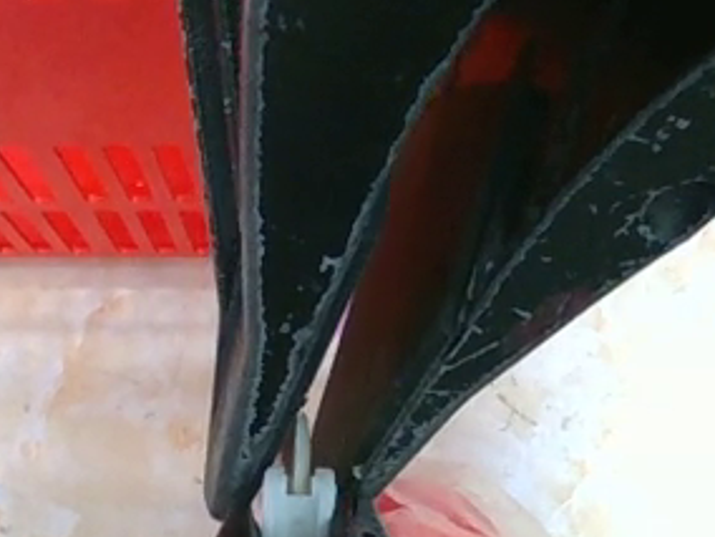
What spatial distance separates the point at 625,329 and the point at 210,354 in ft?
0.509

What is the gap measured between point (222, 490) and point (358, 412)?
2.4cm

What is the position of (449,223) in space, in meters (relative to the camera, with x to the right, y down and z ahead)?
(0.010, -0.005, 0.124)

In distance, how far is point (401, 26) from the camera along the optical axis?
0.086 metres

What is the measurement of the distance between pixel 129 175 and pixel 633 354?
193 millimetres

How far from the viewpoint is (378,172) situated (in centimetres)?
10.3

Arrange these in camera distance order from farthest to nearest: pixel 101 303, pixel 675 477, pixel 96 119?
pixel 101 303 > pixel 675 477 > pixel 96 119

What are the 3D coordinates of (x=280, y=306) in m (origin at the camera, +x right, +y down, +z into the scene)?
(-0.008, 0.004, 0.117)

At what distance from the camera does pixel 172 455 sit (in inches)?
15.56

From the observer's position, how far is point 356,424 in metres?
0.138

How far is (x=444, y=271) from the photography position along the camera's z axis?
12.3 centimetres

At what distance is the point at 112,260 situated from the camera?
428 millimetres

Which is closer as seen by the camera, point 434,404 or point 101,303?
point 434,404

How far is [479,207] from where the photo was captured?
0.119m

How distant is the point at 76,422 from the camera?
402 mm

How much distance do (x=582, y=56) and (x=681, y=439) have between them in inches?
12.25

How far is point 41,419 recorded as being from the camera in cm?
40.3

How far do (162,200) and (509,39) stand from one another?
0.249 m

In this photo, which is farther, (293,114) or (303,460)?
(303,460)

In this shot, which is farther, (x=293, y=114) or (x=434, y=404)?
(x=434, y=404)

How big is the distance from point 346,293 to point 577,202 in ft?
0.087

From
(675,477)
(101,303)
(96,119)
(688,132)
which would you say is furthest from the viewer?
(101,303)

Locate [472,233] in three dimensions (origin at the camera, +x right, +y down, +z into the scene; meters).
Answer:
(0.012, -0.004, 0.119)
